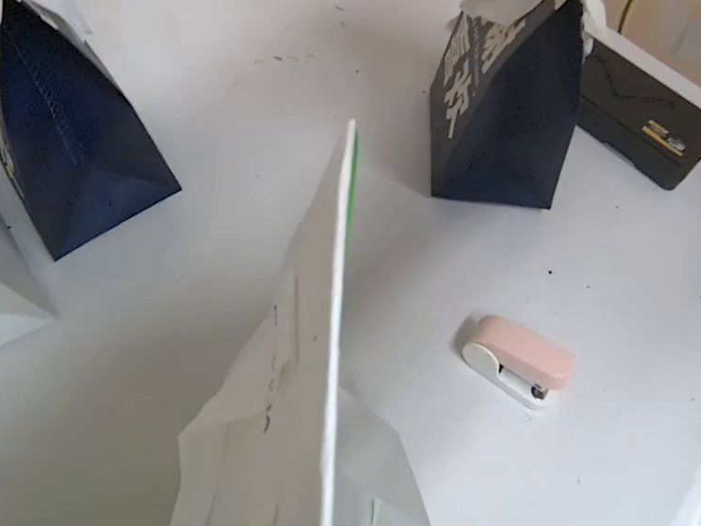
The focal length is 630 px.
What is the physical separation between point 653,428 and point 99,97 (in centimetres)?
40.0

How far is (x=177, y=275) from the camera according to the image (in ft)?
1.418

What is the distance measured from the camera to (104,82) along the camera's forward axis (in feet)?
1.167

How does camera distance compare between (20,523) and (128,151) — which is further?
(128,151)

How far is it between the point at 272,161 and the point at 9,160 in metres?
0.187

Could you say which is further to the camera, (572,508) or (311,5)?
(311,5)

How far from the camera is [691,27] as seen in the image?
66.5cm

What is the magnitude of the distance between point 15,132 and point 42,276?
4.30 inches

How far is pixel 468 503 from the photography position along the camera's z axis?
37.6 centimetres

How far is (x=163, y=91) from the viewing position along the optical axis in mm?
516

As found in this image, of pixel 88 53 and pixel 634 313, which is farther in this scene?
pixel 634 313

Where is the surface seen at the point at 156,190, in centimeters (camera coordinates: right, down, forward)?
(-13.7, -5.0, 44.2)

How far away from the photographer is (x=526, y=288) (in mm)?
460

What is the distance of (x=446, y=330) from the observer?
43.5cm

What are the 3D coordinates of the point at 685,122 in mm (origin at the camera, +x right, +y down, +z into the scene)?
(298, -118, 543)

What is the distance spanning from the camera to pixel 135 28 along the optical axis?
0.554 meters

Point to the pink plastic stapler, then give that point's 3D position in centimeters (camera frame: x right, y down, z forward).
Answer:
(515,358), at (10.5, 5.6, 40.0)

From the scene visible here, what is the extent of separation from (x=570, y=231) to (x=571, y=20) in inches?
7.03
